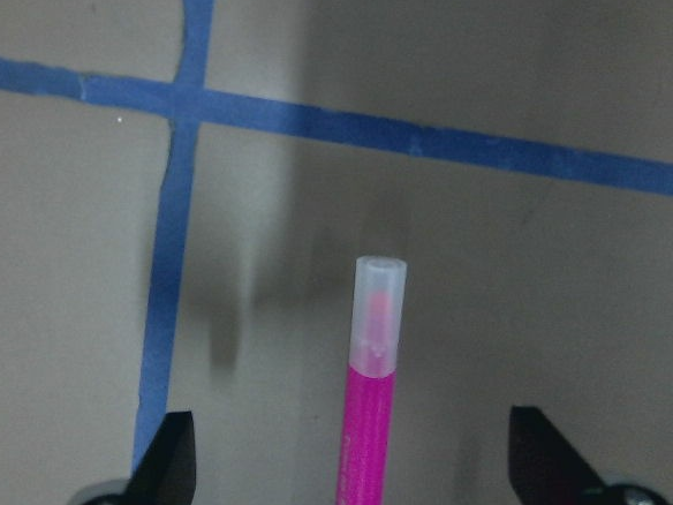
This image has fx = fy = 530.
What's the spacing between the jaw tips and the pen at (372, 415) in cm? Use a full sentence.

Measured from the fingertips, the pen at (372, 415) is 2.4 cm away.

